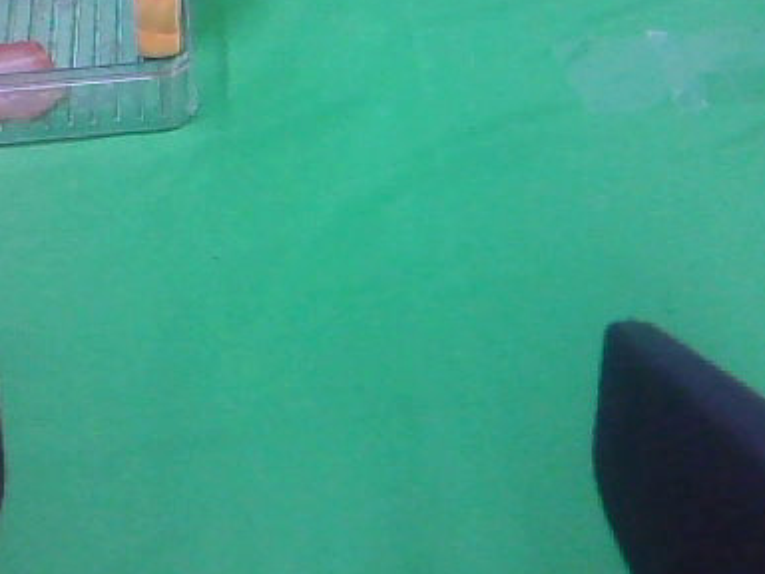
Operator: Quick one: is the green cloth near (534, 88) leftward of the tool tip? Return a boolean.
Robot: False
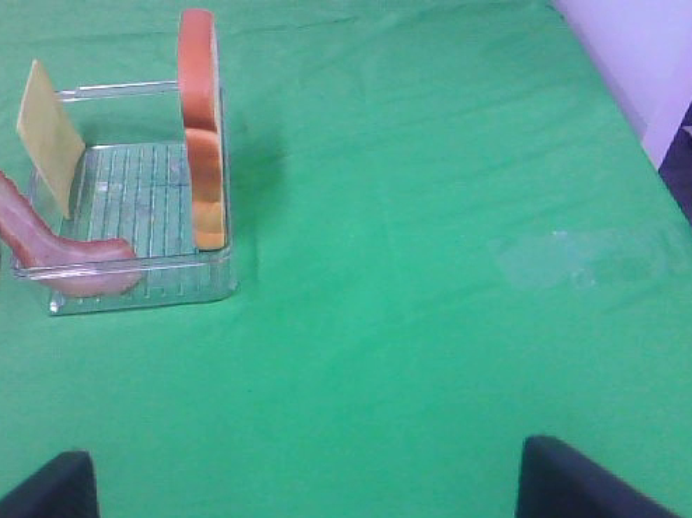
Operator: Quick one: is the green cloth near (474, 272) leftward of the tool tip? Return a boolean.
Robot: False
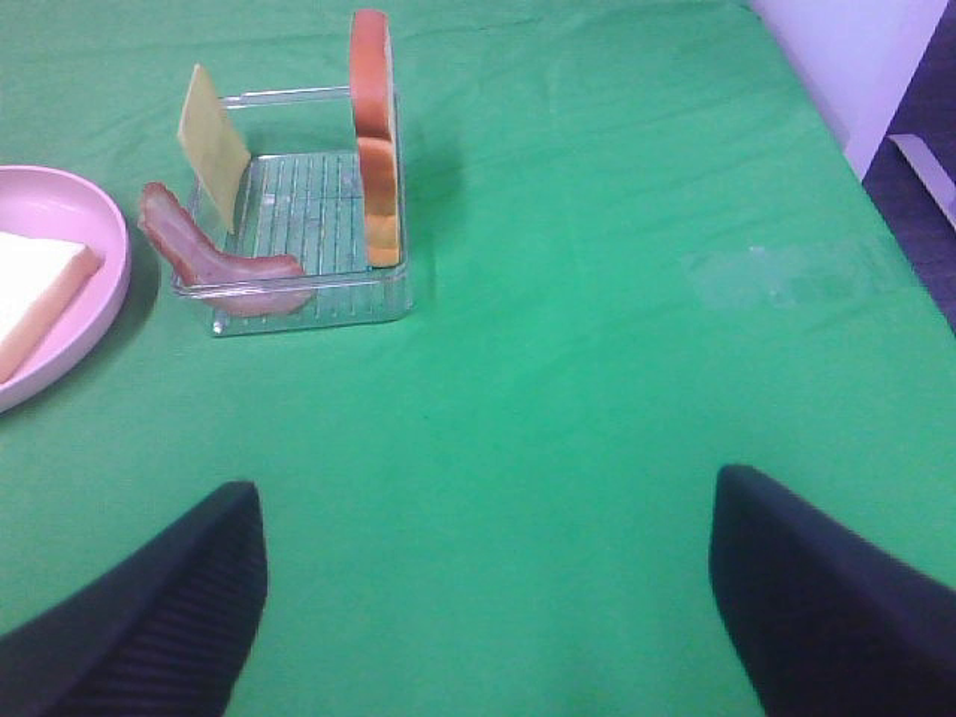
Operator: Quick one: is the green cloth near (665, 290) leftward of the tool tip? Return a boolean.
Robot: False
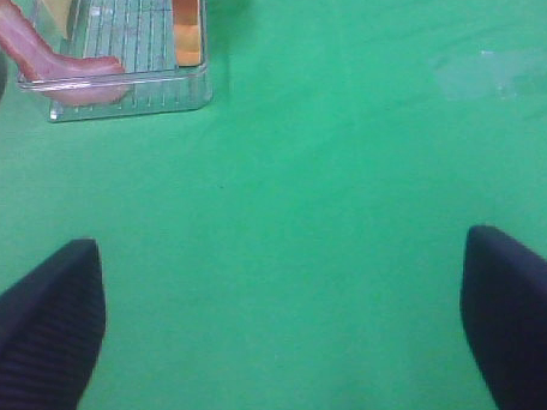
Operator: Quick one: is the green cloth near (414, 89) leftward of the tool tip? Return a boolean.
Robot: False
